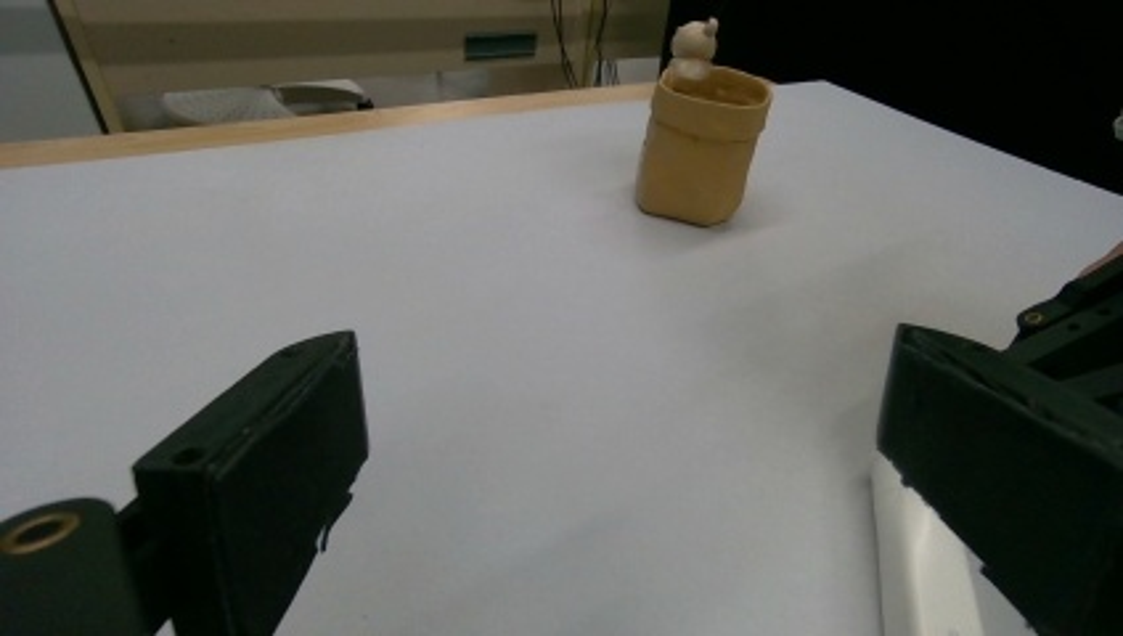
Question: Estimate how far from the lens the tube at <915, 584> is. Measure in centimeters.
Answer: Approximately 16.9 cm.

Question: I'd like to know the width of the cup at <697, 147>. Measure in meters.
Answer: It's about 0.060 m across.

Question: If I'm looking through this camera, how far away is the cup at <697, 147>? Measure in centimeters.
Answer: It's 32.0 cm away.

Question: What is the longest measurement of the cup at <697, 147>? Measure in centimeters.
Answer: Around 10.0 cm, longest side.

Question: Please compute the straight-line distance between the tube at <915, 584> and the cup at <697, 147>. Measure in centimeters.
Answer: It's about 23.2 cm.

